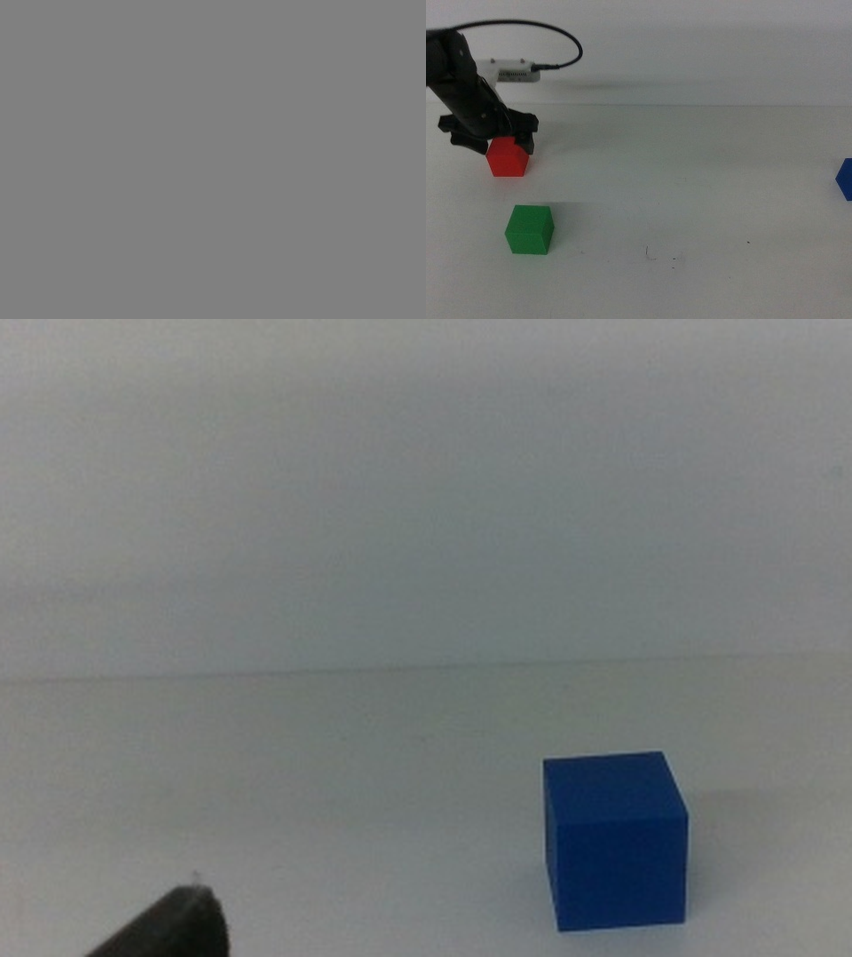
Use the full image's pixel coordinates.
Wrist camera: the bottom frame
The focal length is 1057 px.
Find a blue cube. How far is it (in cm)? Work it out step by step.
Location: (614, 839)
Edges: (611, 756), (623, 927)
Span in the image = √((623 - 611)² + (927 - 756)²) = 171 px
True span ≈ 6.7 cm
Depth = focal length × true span / span in the image = 1057 × 6.7 / 171 = 41.4 cm
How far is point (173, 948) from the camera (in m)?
0.100
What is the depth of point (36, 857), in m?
0.477
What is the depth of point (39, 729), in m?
0.597
